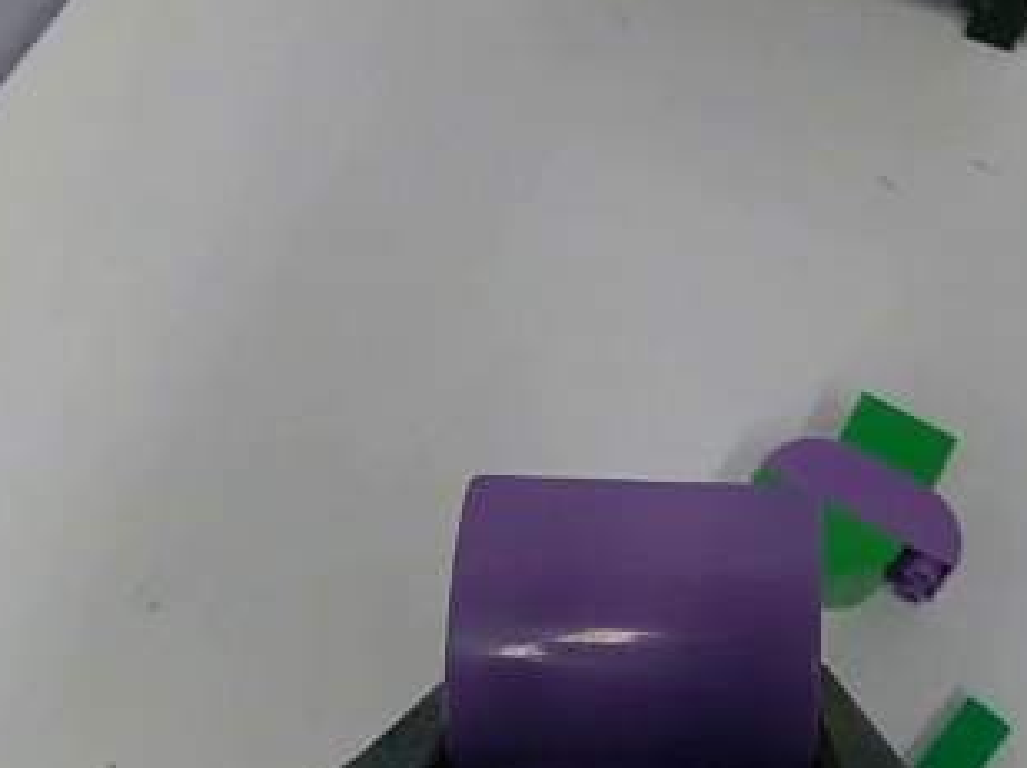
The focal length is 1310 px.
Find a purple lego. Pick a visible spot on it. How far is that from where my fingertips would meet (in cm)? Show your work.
Where the fingertips would meet: pixel (645, 685), depth ≈ 14.9 cm
Purple lego: pixel (629, 669), depth ≈ 10.7 cm
Ahead = object depth - fingertip depth = 10.7 - 14.9 = -4.2 cm
Right of the fingertips ≈ 0.0 cm
Down from the fingertips ≈ -0.6 cm
Straight-line distance = √(ahead² + right² + down²) = √((-4.2)² + 0.0² + (-0.6)²) = 4.2 cm
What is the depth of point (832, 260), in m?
0.443
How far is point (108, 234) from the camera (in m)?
0.428
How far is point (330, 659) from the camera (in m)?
0.379
